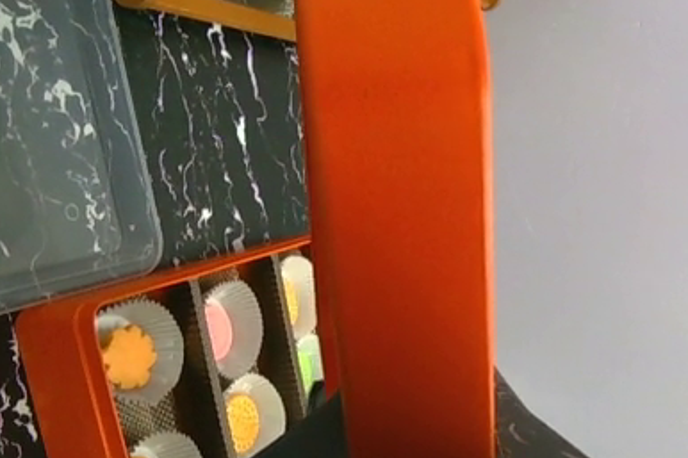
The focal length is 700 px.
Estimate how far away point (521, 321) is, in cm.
105.4
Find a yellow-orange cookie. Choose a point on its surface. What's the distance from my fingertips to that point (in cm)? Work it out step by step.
Where the fingertips would meet: at (433, 360), depth: about 14.9 cm
Yellow-orange cookie: at (129, 353), depth: about 46.4 cm
Forward = object depth - fingertip depth = 46.4 - 14.9 = 31.5 cm
Right of the fingertips: about -20.9 cm
Down from the fingertips: about 3.7 cm
Total distance = sqrt(forward^2 + right^2 + down^2) = sqrt(31.5^2 + (-20.9)^2 + 3.7^2) = 38.0 cm
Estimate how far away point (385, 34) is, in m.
0.064
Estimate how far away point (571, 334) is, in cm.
103.1
